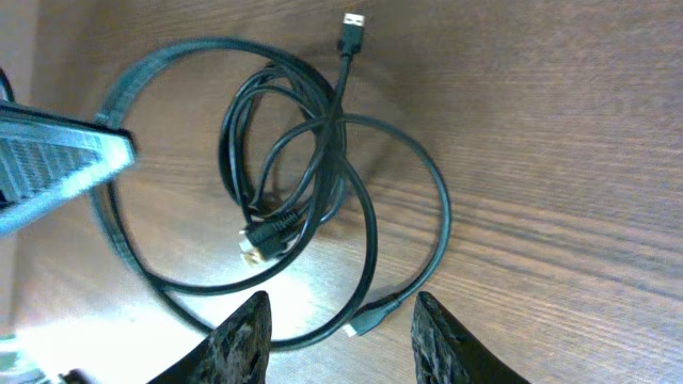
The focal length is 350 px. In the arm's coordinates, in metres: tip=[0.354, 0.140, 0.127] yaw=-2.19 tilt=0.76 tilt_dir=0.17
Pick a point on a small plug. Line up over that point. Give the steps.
Small plug: at (376, 309)
Where the gripper would land: (468, 263)
Gap right in the image ≈ -0.060 m
Gap up in the image ≈ -0.034 m
Image right, in the arm's axes = (cos(yaw), sin(yaw)) = (cos(-2.19), sin(-2.19)) = (-0.580, -0.814)
Image up, in the arm's axes = (-sin(yaw), cos(yaw)) = (0.814, -0.580)
Move = gap right · image right + gap up · image up = -0.060 · (-0.580, -0.814) + (-0.034) · (0.814, -0.580) = (0.007, 0.069) m
New position = tip + move = (0.354, 0.140) + (0.007, 0.069) = (0.361, 0.209) m
Length of the move = √(0.007² + 0.069²) = 0.069 m
Lined up already (within 0.02 m)? 0.069 ≥ 0.02, so no
